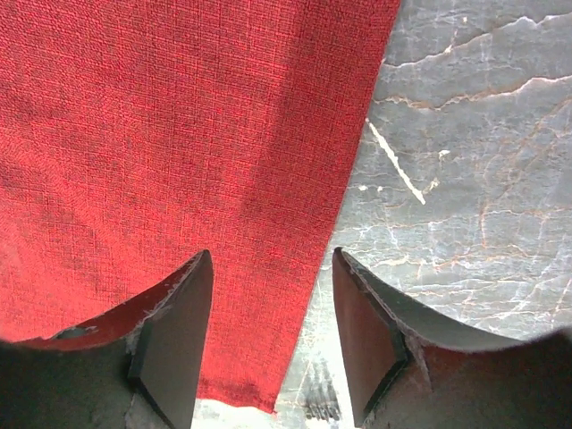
Which of these is closer to the viewer: the point at <128, 248> or the napkin @ <121, 134>?
[A] the napkin @ <121, 134> [B] the point at <128, 248>
A
How far away from the viewer does the point at <398, 350> sit?
[A] 2.8 in [B] 1.3 in
A
distance from camera to the point at <309, 210>?
[A] 12.1 in [B] 6.7 in [C] 2.1 in [D] 3.7 in
B
